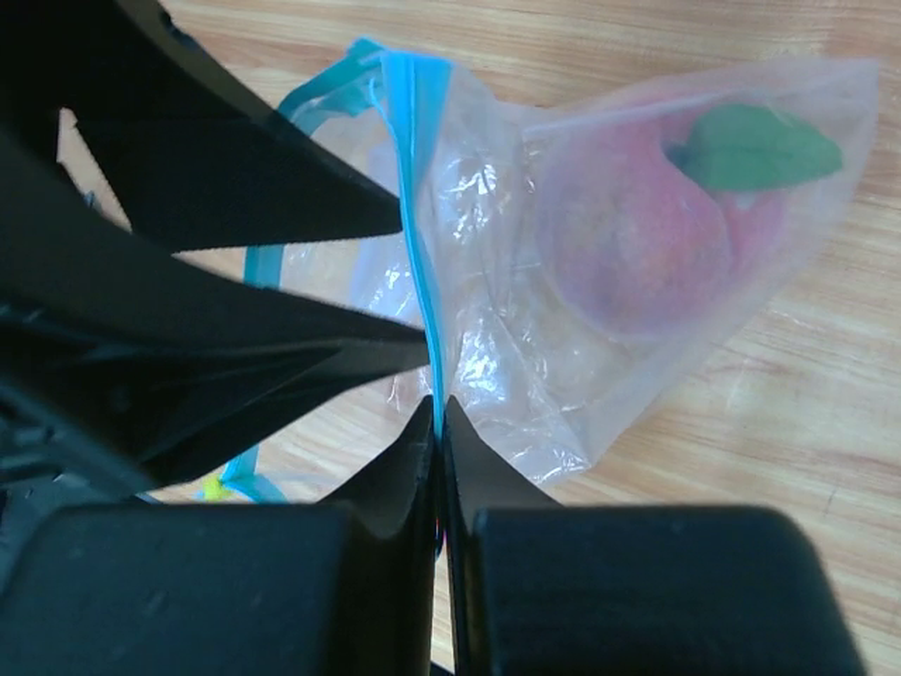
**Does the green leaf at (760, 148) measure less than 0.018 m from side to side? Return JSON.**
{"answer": false}

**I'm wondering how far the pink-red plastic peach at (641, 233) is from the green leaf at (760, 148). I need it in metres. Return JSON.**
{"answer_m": 0.049}

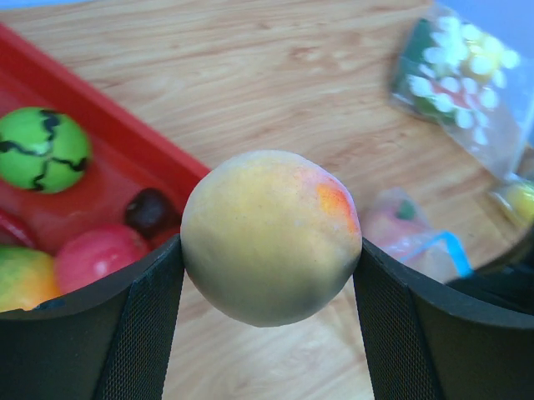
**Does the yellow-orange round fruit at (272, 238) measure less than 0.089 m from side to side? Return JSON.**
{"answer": true}

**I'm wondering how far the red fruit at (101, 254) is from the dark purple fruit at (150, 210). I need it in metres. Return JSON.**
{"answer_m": 0.068}

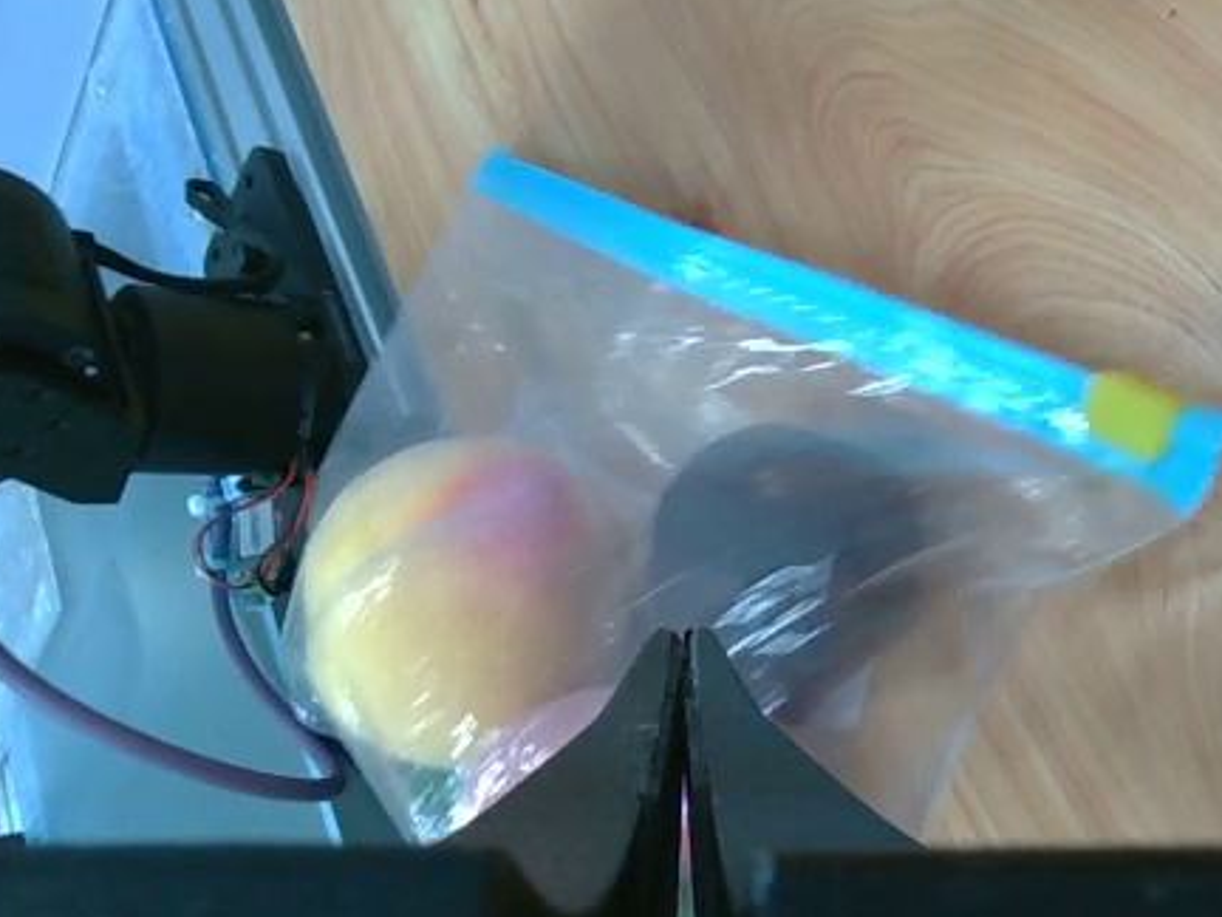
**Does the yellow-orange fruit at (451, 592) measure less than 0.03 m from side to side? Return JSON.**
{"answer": false}

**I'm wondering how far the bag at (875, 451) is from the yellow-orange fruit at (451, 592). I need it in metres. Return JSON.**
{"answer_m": 0.094}

